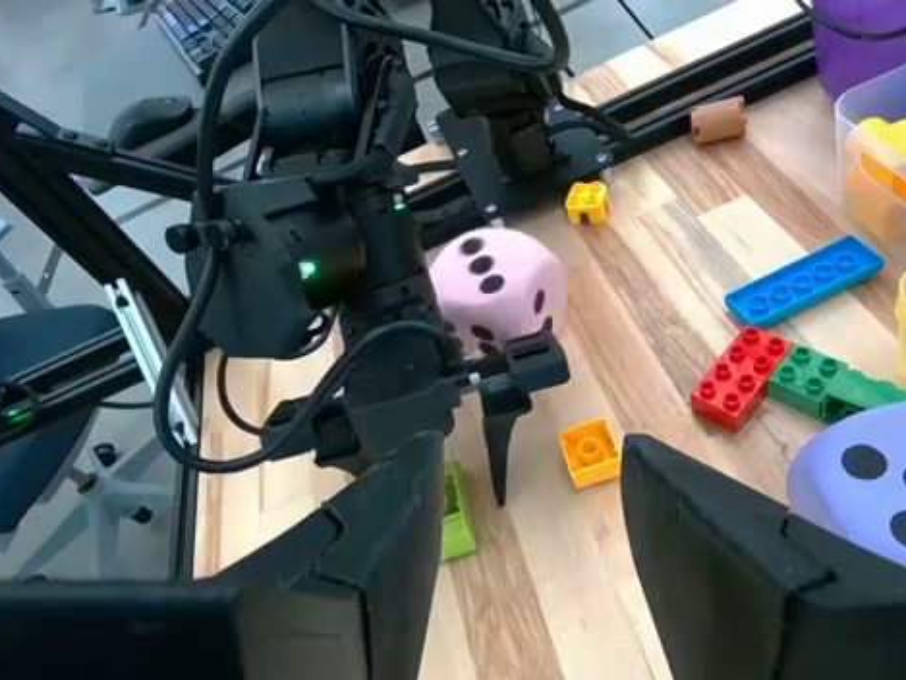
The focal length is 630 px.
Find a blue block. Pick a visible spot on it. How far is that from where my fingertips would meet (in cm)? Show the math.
Where the fingertips would meet: at (538, 458), depth: about 10.9 cm
Blue block: at (847, 261), depth: about 41.9 cm
Forward = object depth - fingertip depth = 41.9 - 10.9 = 31.0 cm
Right of the fingertips: about 23.7 cm
Down from the fingertips: about -7.9 cm
Straight-line distance = sqrt(forward^2 + right^2 + down^2) = sqrt(31.0^2 + 23.7^2 + (-7.9)^2) = 39.8 cm
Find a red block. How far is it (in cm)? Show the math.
Position in the image: (731, 393)
Edge pixels: (709, 419), (774, 335)
Span in the image = sqrt((774 - 709)^2 + (419 - 335)^2) = 106 px
Real span: about 6.6 cm
Distance = focal length * real span / span in the image = 630 * 6.6 / 106 = 39.2 cm
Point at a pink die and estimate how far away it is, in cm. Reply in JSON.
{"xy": [499, 277], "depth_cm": 42.0}
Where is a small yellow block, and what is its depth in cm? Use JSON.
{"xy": [588, 194], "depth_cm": 53.3}
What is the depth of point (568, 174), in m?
0.555
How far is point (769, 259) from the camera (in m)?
0.453
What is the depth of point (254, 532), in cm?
45.2
